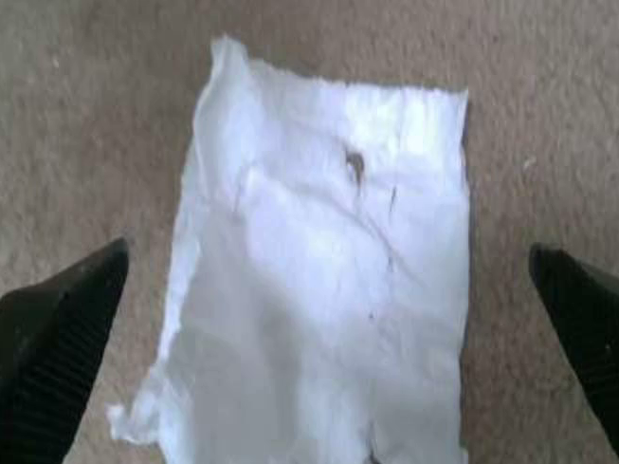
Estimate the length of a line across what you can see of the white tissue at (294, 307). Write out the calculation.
Actual size ~ 9.7 cm
Opposite edges: (169, 279), (461, 346)
Apparent size = sqrt((461 - 169)**2 + (346 - 279)**2) = 300 px
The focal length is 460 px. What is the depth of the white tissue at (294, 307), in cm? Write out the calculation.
Distance = focal length * actual size / apparent size = 460 * 9.7 / 300 = 14.9 cm
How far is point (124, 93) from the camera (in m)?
0.191
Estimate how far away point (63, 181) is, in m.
0.188
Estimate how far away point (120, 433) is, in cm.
15.5
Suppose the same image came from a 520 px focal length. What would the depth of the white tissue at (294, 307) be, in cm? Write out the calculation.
Distance = focal length * actual size / apparent size = 520 * 9.7 / 300 = 16.8 cm
